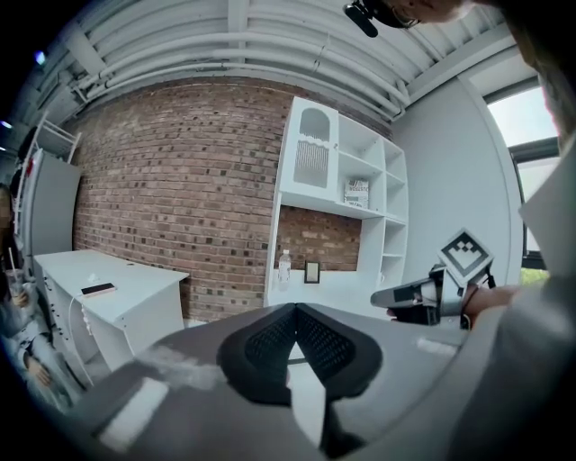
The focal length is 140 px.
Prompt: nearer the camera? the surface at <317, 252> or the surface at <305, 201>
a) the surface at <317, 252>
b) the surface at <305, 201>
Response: b)

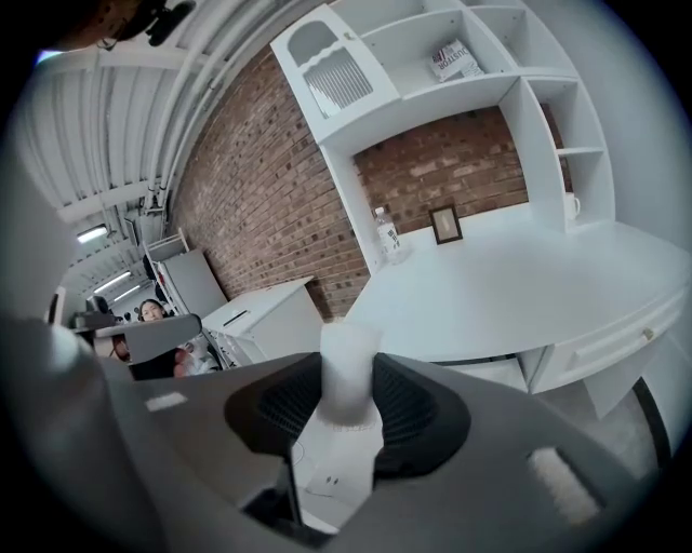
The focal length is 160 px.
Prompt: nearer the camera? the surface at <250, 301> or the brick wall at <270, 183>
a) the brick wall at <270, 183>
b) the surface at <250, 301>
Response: a)

